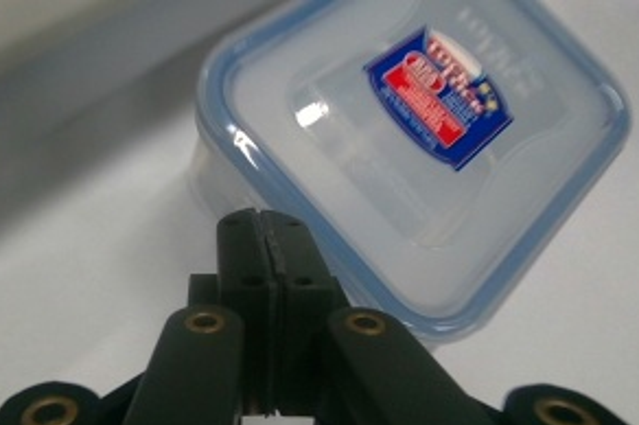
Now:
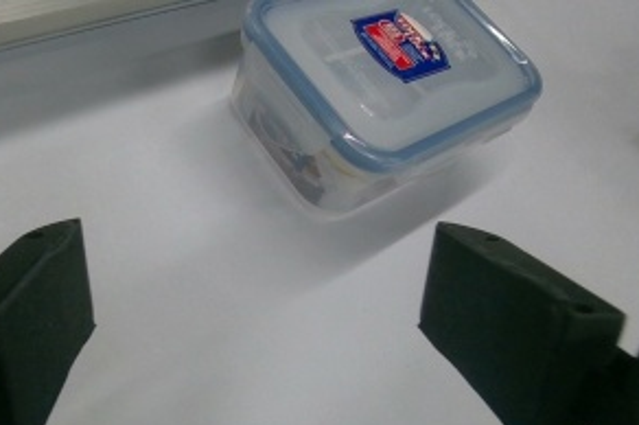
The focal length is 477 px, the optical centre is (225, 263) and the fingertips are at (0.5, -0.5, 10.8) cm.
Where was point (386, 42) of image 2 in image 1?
[420, 98]
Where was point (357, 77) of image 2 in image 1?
[396, 188]
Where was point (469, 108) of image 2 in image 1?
[546, 185]
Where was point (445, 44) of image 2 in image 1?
[499, 76]
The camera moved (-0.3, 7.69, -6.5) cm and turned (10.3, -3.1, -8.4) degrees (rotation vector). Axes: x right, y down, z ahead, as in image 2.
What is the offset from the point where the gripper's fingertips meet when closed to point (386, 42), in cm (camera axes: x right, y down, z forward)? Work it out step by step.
In image 1: (420, 98)
Lens distortion: small
With the camera's turn undone = (420, 98) rotated by (-10.3, 3.1, 8.4) degrees = (458, 217)
Parallax in y = 217 − 42 = 175 px
Pixels from centre = 217 − 263 = -46 px
Depth = (focal length × move down − pixels from centre × move ahead) ÷ parallax = (477 × 7.69 − (-46) × (-6.5)) ÷ 175 = (3668.13 − 299) ÷ 175 = 3369.13 ÷ 175 = 19.3 cm
Right of the camera = (x − centre x) × depth ÷ focal length = (386 − 225) × 19.3 ÷ 477 = 6.5 cm
Down from the camera = (y − centre y) × depth ÷ focal length = (42 − 263) × 19.3 ÷ 477 = -8.9 cm
From the fingertips = (right, down, depth) − fingertips = (6.5, -8.9, 19.3) − (0.5, -0.5, 10.8) = (6.0, -8.4, 8.5) cm
Would closing now pinch that exact spot? no
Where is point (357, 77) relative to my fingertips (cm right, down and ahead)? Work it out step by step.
In image 1: (396, 188)
Lens distortion: small
With the camera's turn undone = (396, 188) rotated by (-10.3, 3.1, 8.4) degrees = (427, 301)
Parallax in y = 301 − 77 = 224 px
Pixels from centre = 301 − 263 = 38 px
Depth = (focal length × move down − pixels from centre × move ahead) ÷ parallax = (477 × 7.69 − 38 × (-6.5)) ÷ 224 = (3668.13 − (-247)) ÷ 224 = 3915.13 ÷ 224 = 17.5 cm
Right of the camera = (x − centre x) × depth ÷ focal length = (357 − 225) × 17.5 ÷ 477 = 4.8 cm
Down from the camera = (y − centre y) × depth ÷ focal length = (77 − 263) × 17.5 ÷ 477 = -6.8 cm
From the fingertips = (right, down, depth) − fingertips = (4.8, -6.8, 17.5) − (0.5, -0.5, 10.8) = (4.3, -6.3, 6.7) cm
Would closing now pinch that exact spot? no
